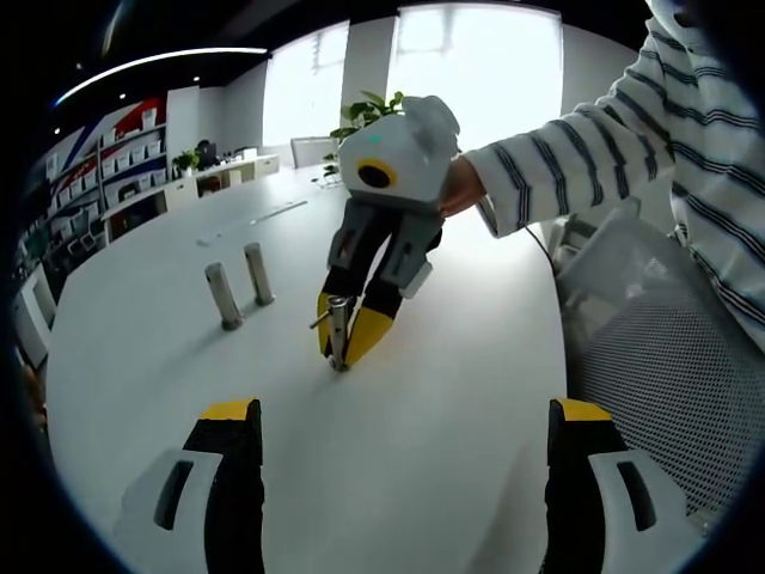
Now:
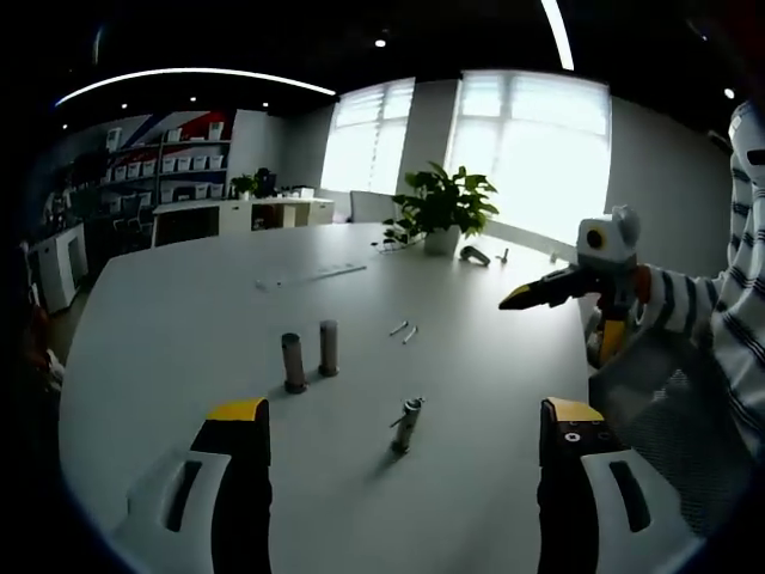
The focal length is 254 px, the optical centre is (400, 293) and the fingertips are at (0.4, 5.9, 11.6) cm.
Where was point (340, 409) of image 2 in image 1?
[274, 332]
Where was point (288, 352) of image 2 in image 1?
[215, 286]
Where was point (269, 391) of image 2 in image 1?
[208, 334]
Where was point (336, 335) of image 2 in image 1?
[262, 257]
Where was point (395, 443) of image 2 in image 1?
[325, 348]
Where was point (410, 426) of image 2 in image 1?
[340, 329]
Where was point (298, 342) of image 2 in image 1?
[221, 271]
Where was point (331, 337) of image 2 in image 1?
[257, 260]
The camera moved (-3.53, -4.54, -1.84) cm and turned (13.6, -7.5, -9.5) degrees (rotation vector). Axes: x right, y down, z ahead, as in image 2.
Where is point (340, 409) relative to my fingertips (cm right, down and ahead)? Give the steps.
Match in image 1: (274, 332)
Lens distortion: too large to triangulate
Depth by eye ~ 23.4 cm
Right of the camera ~ -6.2 cm
Down from the camera ~ 11.8 cm
From the fingertips = (right, down, depth) - fingertips = (-6.2, 11.8, 23.4) - (0.4, 5.9, 11.6) = (-6.6, 5.9, 11.8) cm
Would closing now pinch that exact spot? no
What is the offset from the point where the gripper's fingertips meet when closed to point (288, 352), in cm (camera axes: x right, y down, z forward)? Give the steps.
Match in image 1: (215, 286)
Lens distortion: too large to triangulate
Depth by eye ~ 22.2 cm
Right of the camera ~ -10.7 cm
Down from the camera ~ 5.7 cm
From the fingertips = (right, down, depth) - fingertips = (-10.7, 5.7, 22.2) - (0.4, 5.9, 11.6) = (-11.1, -0.2, 10.6) cm
Would closing now pinch that exact spot? no
